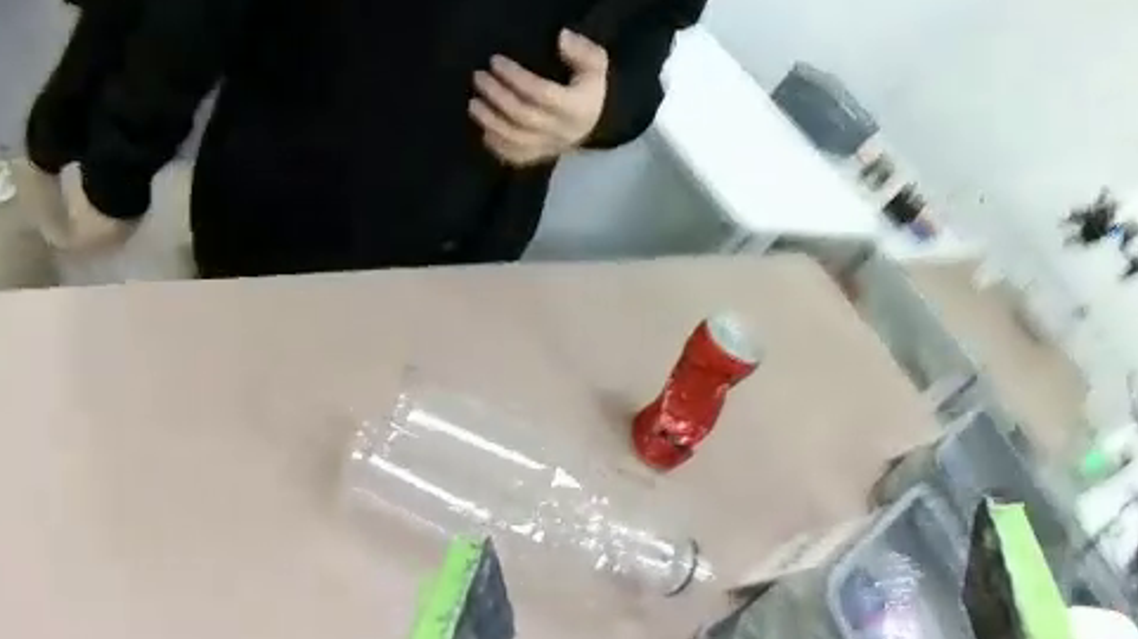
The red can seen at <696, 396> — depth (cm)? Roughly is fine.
62 centimetres.
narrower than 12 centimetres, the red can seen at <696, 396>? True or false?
True.
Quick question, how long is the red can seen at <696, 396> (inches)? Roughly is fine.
5 inches.
